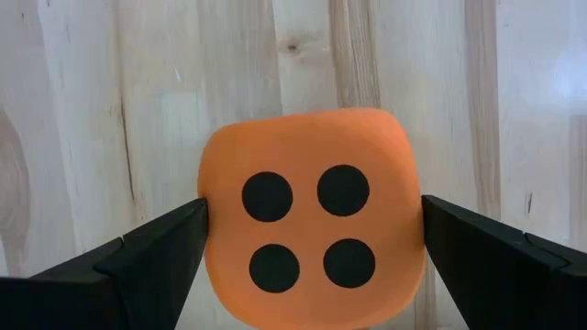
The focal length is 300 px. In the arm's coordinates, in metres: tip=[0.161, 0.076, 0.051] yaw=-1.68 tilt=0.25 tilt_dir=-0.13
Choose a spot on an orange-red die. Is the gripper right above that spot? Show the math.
Orange-red die: pixel (312, 243)
Where the gripper would land: (320, 214)
Error right in the picture ~ -0.004 m
Error up in the picture ~ -0.006 m
Picture right, in the arm's axes = (cos(yaw), sin(yaw)) = (cos(-1.68), sin(-1.68)) = (-0.109, -0.994)
Picture up, in the arm's axes = (-sin(yaw), cos(yaw)) = (0.994, -0.109)
Move = error right * picture right + error up * picture up = -0.004 * (-0.109, -0.994) + (-0.006) * (0.994, -0.109) = (-0.006, 0.005) m
Target = tip + move = (0.161, 0.076) + (-0.006, 0.005) = (0.155, 0.081) m
Length of the move = sqrt((-0.006)**2 + 0.005**2) = 0.008 m
Lined up (within 0.02 m)? 0.008 < 0.02, so yes
